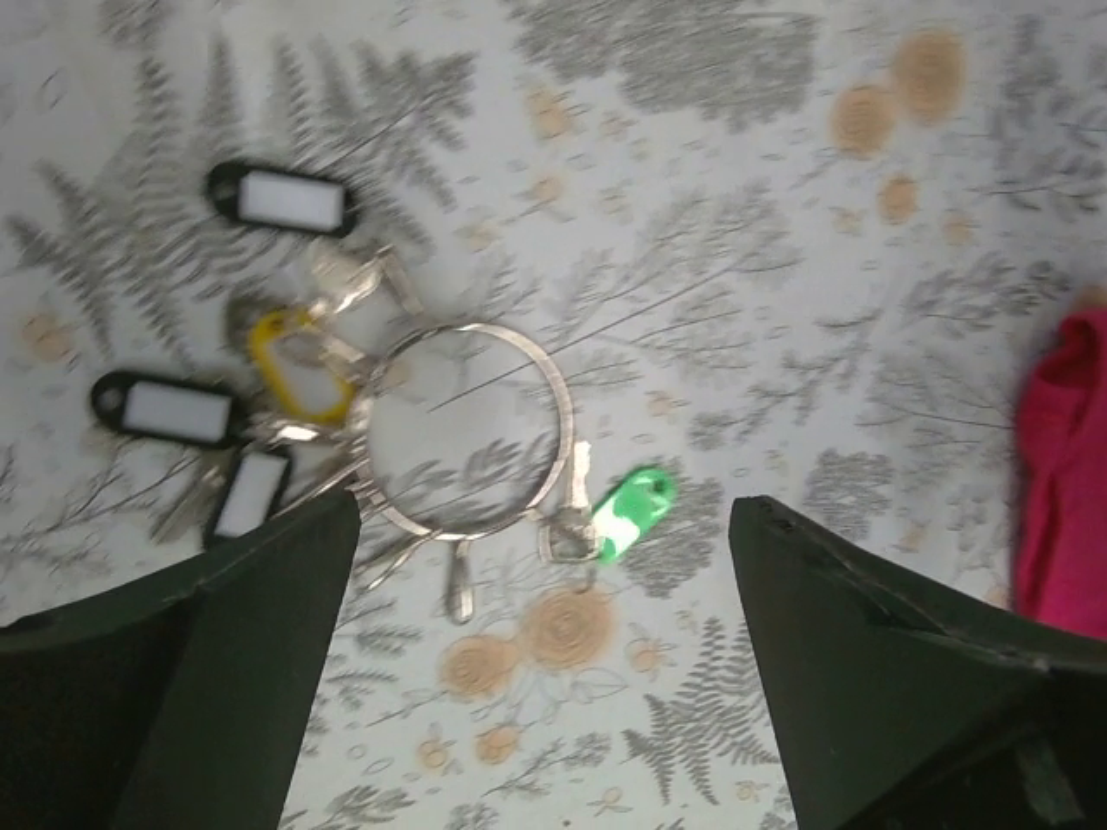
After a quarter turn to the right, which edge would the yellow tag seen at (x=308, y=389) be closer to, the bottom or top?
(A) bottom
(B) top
B
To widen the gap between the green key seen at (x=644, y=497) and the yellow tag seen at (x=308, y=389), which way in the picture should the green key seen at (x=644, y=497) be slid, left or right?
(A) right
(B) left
A
